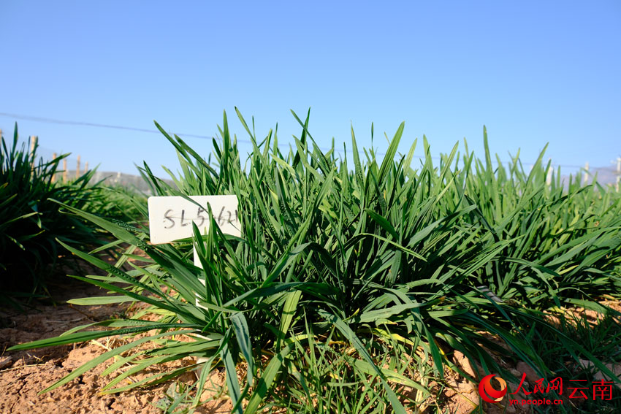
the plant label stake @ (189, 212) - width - 0.10 meters.
